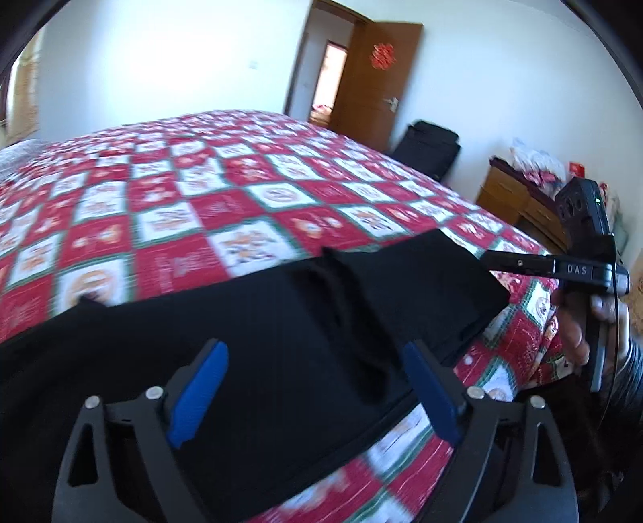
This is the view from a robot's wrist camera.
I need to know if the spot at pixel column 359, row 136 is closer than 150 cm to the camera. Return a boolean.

False

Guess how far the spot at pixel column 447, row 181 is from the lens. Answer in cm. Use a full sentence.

The spot at pixel column 447, row 181 has a depth from the camera of 194.2 cm.

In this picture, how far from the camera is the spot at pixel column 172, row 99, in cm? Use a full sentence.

The camera sees the spot at pixel column 172, row 99 at a depth of 144.4 cm.

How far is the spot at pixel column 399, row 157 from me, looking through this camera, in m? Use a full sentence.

The z-distance from the camera to the spot at pixel column 399, row 157 is 2.066 m.

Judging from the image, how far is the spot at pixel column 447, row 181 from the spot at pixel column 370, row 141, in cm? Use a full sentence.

Between the spot at pixel column 447, row 181 and the spot at pixel column 370, row 141, the distance is 95.7 cm.

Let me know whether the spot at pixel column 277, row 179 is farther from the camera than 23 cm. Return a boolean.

True

